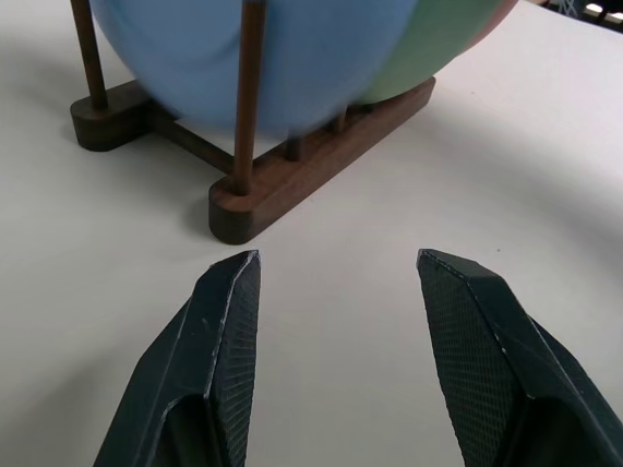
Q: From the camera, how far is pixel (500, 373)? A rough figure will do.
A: about 66 millimeters
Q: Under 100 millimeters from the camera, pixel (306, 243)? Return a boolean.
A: false
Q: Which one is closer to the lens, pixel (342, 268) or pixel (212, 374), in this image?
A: pixel (212, 374)
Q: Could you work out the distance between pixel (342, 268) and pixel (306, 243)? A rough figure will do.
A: about 20 millimeters
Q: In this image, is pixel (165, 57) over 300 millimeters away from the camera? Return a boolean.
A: false
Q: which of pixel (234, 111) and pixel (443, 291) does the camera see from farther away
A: pixel (234, 111)
